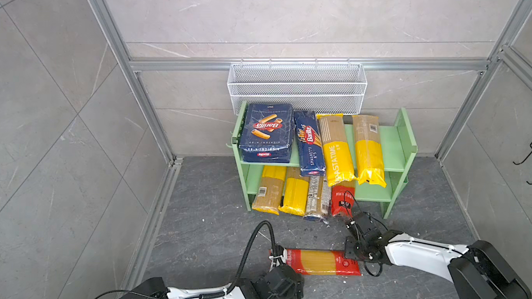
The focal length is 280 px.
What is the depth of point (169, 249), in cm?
96.0
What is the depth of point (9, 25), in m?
0.57
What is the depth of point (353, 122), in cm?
93.4
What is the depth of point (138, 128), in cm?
104.3
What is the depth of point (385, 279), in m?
0.89
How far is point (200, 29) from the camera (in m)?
0.86
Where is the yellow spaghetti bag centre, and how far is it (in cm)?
(369, 156), 80.5 cm
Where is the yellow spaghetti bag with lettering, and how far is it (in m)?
(339, 166), 0.778 m
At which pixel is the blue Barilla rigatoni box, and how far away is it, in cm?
(267, 134), 82.6 cm
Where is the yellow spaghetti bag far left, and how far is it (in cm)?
(267, 198), 90.2 cm
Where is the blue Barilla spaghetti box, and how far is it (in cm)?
(311, 148), 81.8 cm
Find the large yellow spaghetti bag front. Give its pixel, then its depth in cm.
(295, 190), 92.0 cm
